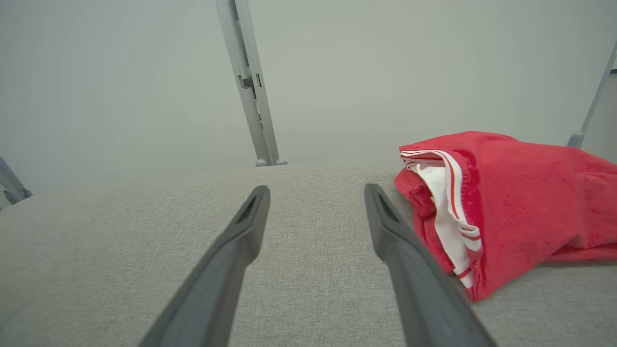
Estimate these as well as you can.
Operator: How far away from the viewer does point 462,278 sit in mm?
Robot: 189
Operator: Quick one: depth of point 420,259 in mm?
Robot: 71
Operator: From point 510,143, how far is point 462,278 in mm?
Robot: 169
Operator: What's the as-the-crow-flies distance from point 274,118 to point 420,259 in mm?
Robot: 674
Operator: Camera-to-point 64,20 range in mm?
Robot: 605
